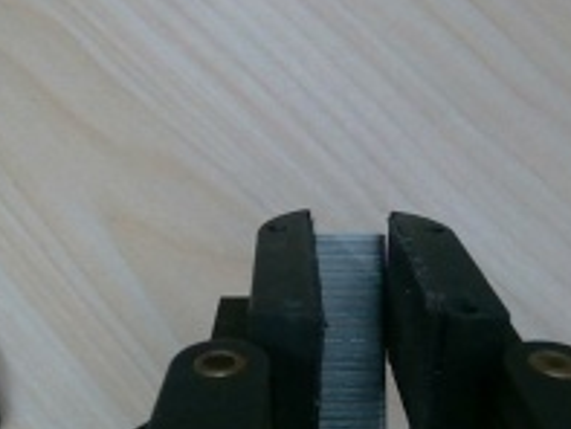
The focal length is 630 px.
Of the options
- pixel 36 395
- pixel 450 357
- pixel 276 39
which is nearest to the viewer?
pixel 450 357

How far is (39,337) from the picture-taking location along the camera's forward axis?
0.17 metres

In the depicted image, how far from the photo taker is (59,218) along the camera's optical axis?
178 mm

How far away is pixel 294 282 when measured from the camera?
0.257 feet

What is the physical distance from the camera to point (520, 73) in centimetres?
19.2

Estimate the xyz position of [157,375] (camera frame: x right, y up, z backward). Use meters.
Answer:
(-0.034, -0.043, -0.169)

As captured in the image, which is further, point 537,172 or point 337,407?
point 537,172

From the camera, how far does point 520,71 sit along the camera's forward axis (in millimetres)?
192

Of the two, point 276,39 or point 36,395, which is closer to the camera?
point 36,395

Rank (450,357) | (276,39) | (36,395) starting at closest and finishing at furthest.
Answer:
1. (450,357)
2. (36,395)
3. (276,39)

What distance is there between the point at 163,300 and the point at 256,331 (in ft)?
0.34

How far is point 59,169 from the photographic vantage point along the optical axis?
181 mm

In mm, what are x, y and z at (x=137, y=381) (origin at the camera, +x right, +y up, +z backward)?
(-39, -45, -168)

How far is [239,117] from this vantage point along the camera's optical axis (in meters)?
0.19

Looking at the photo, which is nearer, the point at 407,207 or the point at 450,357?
the point at 450,357

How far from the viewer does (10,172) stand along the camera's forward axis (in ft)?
0.59

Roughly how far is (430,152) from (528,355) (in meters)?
0.12

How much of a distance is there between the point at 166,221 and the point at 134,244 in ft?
0.04

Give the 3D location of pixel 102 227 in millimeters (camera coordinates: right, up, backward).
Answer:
(-51, -4, -178)

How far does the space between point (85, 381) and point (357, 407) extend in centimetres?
10.2

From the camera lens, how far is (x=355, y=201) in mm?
181
